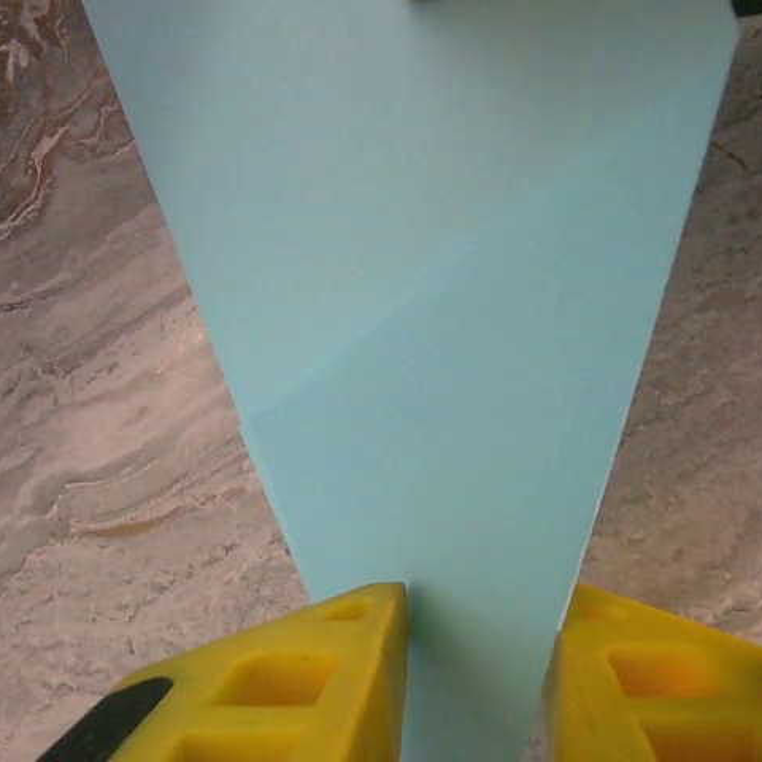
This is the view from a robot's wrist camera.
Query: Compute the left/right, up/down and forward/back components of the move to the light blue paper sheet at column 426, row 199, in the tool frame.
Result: Left: 7 millimeters, up: 56 millimeters and forward: 30 millimeters.
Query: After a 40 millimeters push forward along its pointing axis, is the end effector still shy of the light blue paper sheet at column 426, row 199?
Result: No.
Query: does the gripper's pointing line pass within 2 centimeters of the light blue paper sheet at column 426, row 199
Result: No.
